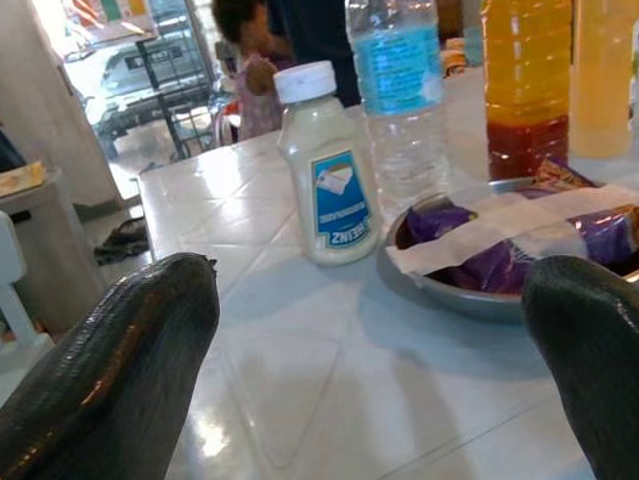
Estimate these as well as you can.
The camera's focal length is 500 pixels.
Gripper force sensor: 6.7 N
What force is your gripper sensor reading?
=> 6.7 N
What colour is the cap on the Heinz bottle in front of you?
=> The cap is white.
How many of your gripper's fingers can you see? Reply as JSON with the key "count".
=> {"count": 2}
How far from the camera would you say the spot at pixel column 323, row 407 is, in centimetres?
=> 24.5
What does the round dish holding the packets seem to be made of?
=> It seems to be made of metal.
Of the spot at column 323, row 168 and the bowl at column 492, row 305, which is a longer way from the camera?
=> spot at column 323, row 168
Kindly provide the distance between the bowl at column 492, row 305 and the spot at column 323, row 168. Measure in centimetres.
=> 14.8
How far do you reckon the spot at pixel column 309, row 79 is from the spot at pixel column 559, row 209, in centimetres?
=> 17.7
